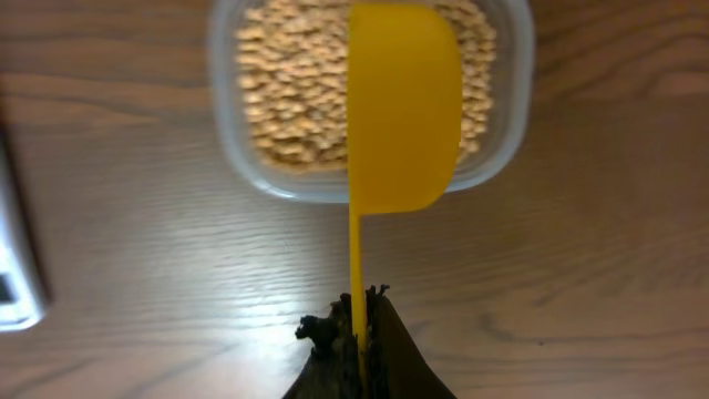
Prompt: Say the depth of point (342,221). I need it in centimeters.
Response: 27.5 cm

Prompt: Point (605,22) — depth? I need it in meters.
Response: 0.260 m

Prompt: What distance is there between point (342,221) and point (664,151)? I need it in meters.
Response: 0.275 m

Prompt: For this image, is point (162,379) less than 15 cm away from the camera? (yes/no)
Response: No

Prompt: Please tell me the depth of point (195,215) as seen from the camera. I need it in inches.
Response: 10.1 in

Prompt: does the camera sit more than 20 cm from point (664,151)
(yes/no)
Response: Yes

